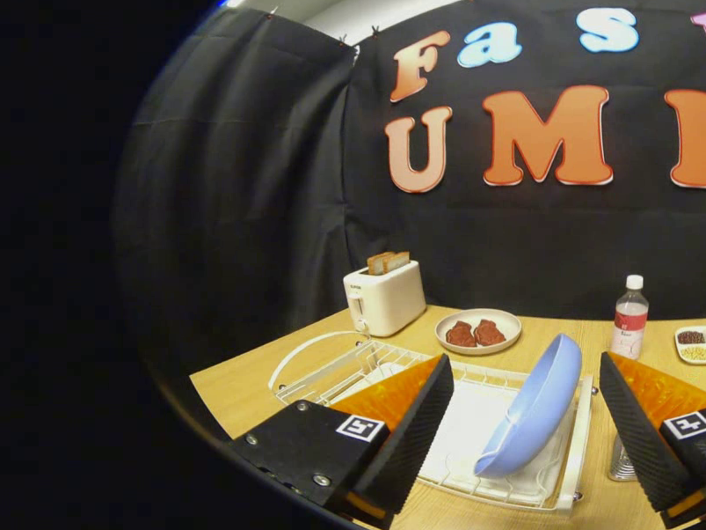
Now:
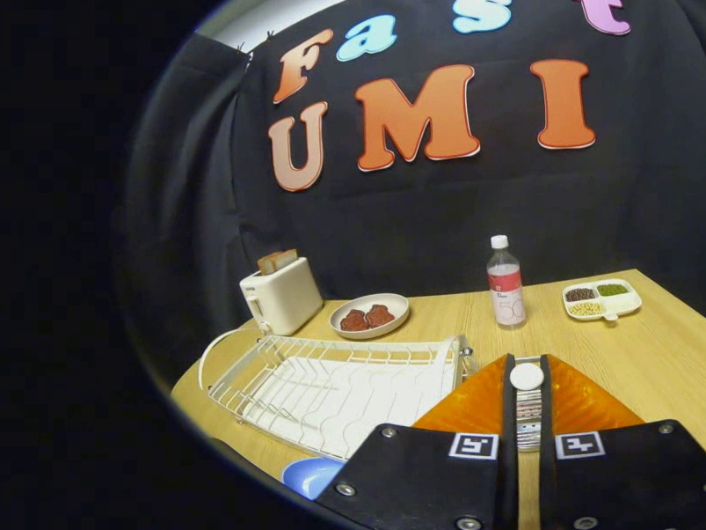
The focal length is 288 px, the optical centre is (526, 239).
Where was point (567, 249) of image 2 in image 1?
[683, 288]
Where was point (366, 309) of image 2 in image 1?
[473, 323]
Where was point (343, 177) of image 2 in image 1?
[464, 186]
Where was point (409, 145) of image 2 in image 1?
[539, 165]
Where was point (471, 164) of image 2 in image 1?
[600, 191]
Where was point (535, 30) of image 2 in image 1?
[665, 55]
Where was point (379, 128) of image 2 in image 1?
[508, 143]
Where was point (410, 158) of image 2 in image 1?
[539, 178]
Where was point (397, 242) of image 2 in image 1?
[515, 260]
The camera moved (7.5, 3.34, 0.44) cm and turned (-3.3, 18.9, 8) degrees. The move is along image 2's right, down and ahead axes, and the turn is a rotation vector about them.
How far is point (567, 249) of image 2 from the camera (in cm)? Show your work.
In image 1: (683, 288)
Lens distortion: too large to triangulate
Estimated depth ≈ 77.2 cm
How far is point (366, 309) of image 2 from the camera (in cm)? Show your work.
In image 1: (473, 323)
Lens distortion: too large to triangulate
Estimated depth ≈ 59.8 cm
